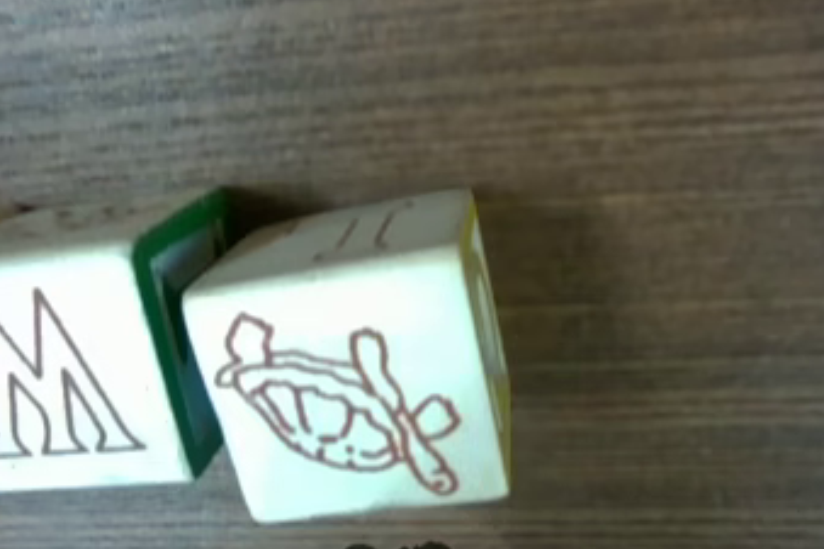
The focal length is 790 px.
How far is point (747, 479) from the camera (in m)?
0.114
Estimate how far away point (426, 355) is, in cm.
8.0
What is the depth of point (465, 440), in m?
0.083
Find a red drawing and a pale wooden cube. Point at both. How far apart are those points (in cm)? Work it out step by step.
Red drawing: at (329, 402), depth ~ 8.4 cm
Pale wooden cube: at (339, 314), depth ~ 8.0 cm
Offset in the image plane ~ 0.9 cm
Depth offset = 8.4 - 8.0 = 0.4 cm
Straight-line distance = sqrt(offset in the image plane**2 + depth offset**2) = sqrt(0.9**2 + 0.4**2) = 1.0 cm
